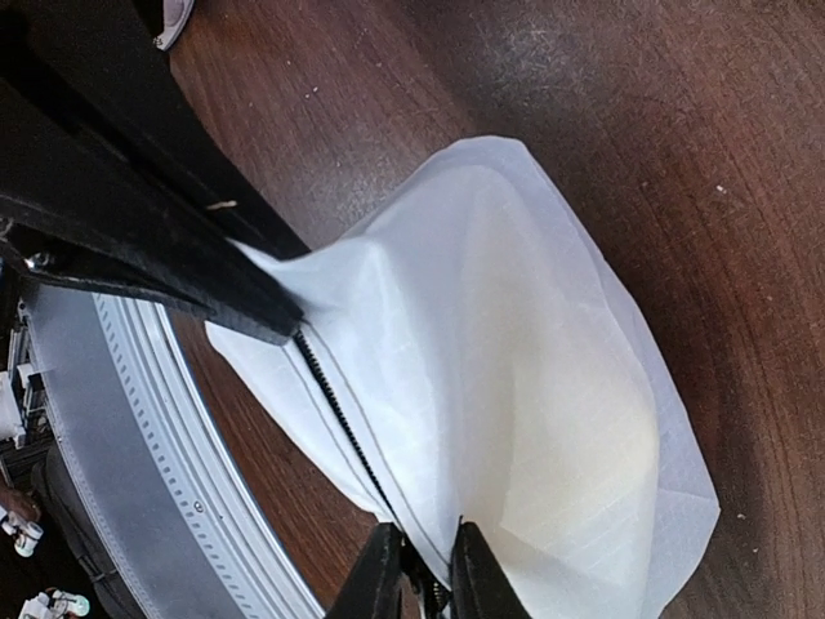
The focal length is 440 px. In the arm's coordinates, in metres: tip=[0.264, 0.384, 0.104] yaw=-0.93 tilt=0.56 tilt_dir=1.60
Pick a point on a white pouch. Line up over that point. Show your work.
White pouch: pixel (487, 355)
Spot straight below the gripper: (425, 540)
Gap right in the image ~ 0.009 m
Gap up in the image ~ 0.043 m
Image right, in the arm's axes = (cos(yaw), sin(yaw)) = (cos(-0.93), sin(-0.93)) = (0.598, -0.802)
Image up, in the arm's axes = (-sin(yaw), cos(yaw)) = (0.802, 0.598)
Move = gap right * image right + gap up * image up = 0.009 * (0.598, -0.802) + 0.043 * (0.802, 0.598) = (0.040, 0.018) m
Goal = tip + move = (0.264, 0.384) + (0.040, 0.018) = (0.304, 0.402) m
Length of the move = sqrt(0.040**2 + 0.018**2) = 0.044 m
Lined up already (within 0.02 m)? 0.044 >= 0.02, so no
